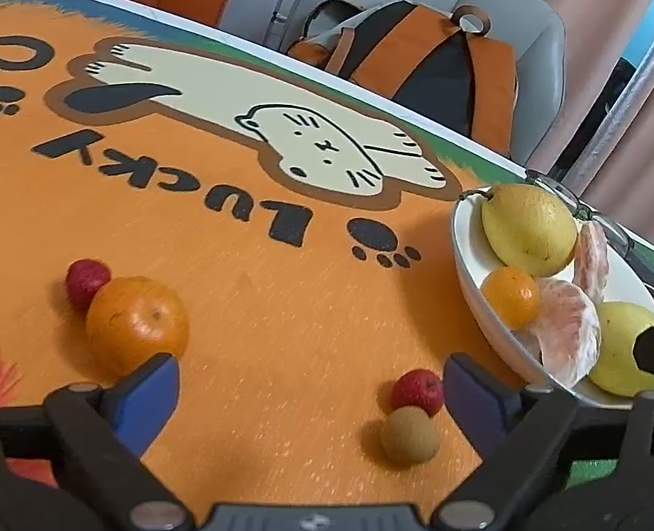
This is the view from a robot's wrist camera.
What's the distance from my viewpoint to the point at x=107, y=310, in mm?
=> 192 mm
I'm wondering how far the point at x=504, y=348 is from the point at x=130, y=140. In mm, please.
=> 265 mm
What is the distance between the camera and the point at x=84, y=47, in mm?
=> 388 mm
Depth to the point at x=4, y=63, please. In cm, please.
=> 33.2 cm
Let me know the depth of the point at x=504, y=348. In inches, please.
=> 11.0 in
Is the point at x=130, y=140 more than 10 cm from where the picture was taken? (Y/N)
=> Y
